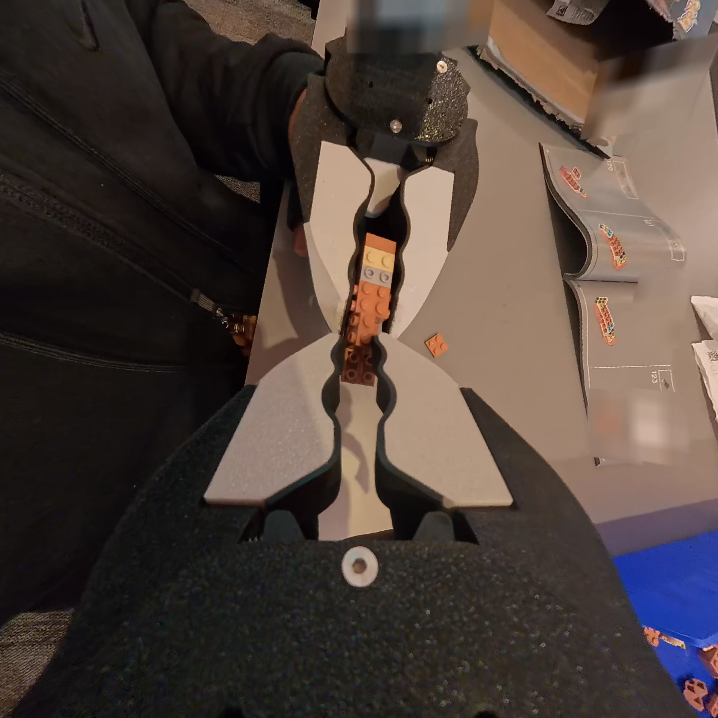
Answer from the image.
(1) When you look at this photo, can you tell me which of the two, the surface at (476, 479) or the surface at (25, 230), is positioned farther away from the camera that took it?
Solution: The surface at (25, 230)
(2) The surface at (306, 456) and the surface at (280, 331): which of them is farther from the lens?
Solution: The surface at (280, 331)
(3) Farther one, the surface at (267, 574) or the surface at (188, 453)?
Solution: The surface at (188, 453)
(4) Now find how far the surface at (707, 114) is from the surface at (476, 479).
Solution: 71 centimeters
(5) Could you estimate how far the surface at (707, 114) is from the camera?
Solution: 43 centimeters
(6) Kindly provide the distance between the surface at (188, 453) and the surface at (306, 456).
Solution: 3 centimeters
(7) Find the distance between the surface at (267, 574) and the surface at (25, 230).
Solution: 15 centimeters
